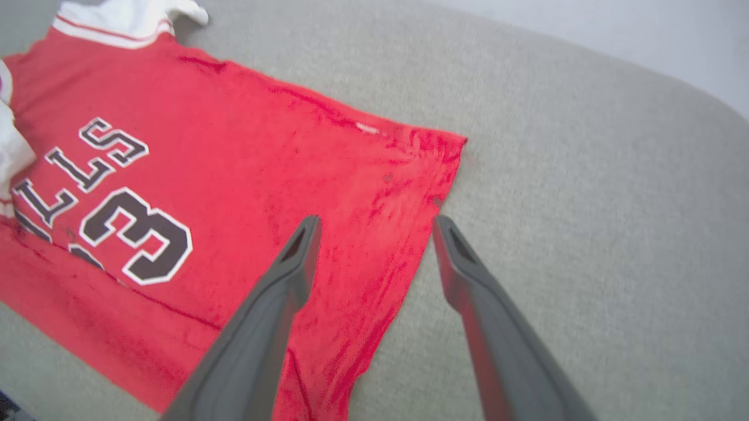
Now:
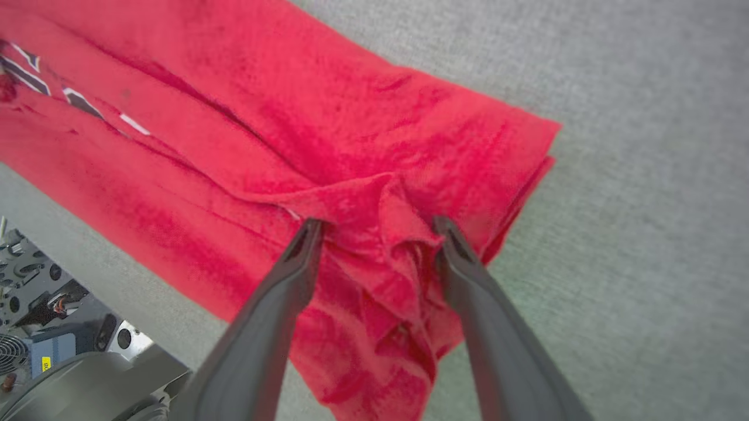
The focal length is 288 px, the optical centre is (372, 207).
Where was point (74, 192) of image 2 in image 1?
[64, 326]
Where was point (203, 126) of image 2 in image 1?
[183, 280]
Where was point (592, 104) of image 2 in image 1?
[422, 265]
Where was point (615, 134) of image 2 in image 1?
[436, 282]
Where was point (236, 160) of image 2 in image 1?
[204, 304]
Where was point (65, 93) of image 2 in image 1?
[71, 248]
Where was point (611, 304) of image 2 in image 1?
[446, 391]
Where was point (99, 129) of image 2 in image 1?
[98, 277]
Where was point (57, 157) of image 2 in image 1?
[53, 297]
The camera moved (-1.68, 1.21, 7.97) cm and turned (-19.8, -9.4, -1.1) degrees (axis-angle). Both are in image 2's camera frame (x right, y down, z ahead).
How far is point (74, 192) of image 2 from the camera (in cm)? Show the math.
Same point in image 1: (64, 326)
Lens distortion: too large to triangulate
Estimated depth ≈ 13.6 cm
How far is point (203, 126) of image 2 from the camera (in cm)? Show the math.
Same point in image 1: (183, 280)
Lens distortion: small
Without the rotation = (183, 280) rotated by (19.8, 9.4, 1.1) degrees = (248, 174)
Disparity in y = 174 - 126 = 48 px
Pixels from centre = 174 - 207 = -33 px
Depth = (focal length * move down - pixels from centre * move ahead) / disparity = (288 * 1.21 - (-33) * 7.97) / 48 = (348.48 - (-263.01)) / 48 = 611.49 / 48 = 12.7 cm
